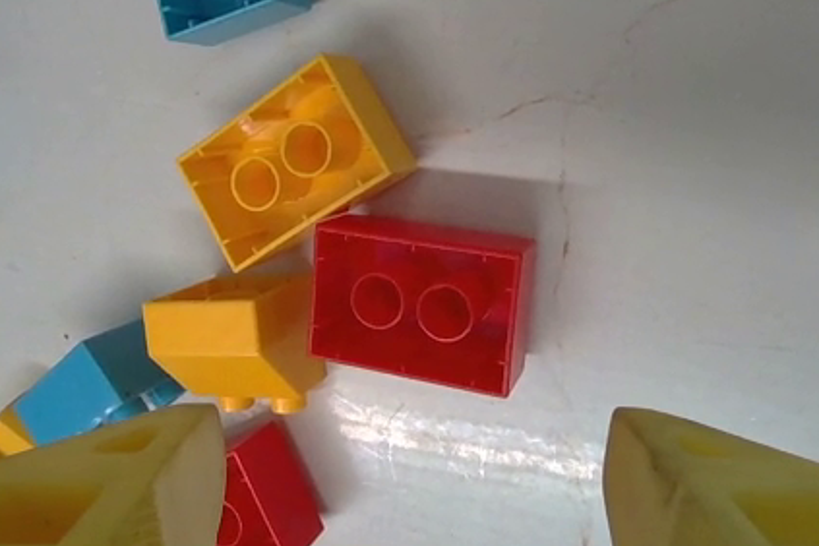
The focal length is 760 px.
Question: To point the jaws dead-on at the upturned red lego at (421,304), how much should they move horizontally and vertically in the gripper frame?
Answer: right: 0.2 centimetres, down: 3.0 centimetres

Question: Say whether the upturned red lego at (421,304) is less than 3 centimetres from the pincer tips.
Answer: no

